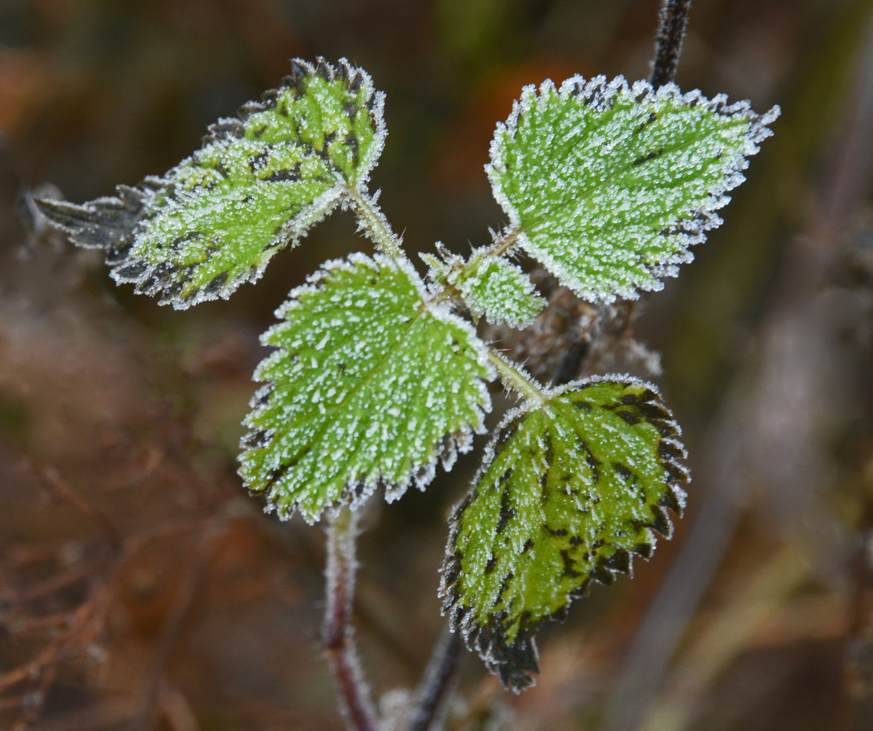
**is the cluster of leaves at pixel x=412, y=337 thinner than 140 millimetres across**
Yes.

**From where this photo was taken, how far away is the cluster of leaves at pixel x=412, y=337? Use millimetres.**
111 millimetres.

